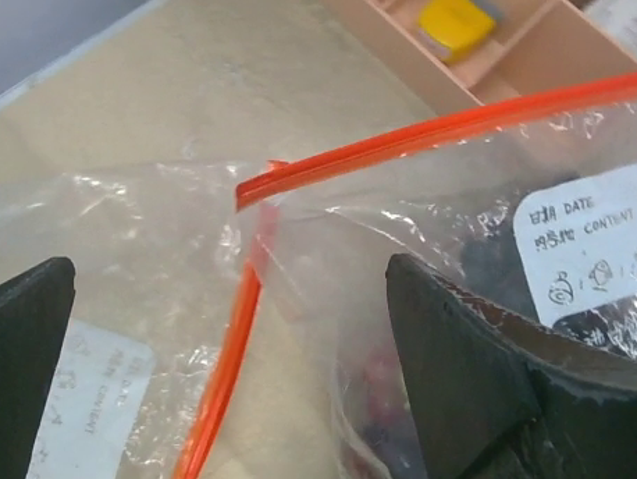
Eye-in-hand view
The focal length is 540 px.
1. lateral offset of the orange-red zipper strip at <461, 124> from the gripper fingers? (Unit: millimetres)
The TCP must translate sideways to align with the orange-red zipper strip at <461, 124>, by 89 mm to the right.
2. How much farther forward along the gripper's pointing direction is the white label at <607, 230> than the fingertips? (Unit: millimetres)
Depth-wise, along the approach, the white label at <607, 230> lies in front of the fingers by 54 mm.
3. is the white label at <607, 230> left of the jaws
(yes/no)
No.
